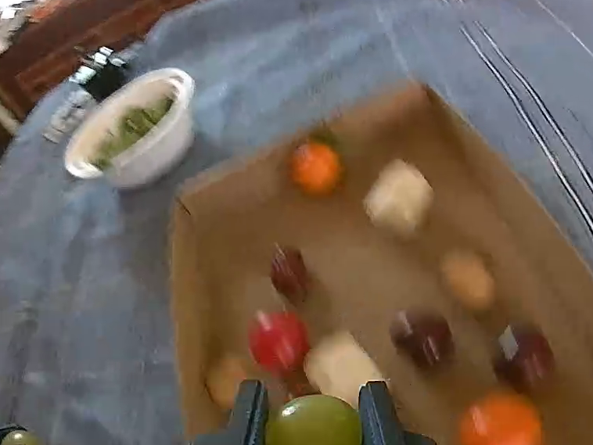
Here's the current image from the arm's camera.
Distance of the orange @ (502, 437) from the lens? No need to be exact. Approximately 176 millimetres
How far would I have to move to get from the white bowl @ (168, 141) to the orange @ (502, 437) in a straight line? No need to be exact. Approximately 374 millimetres
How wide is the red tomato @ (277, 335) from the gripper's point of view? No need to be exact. Approximately 33 millimetres
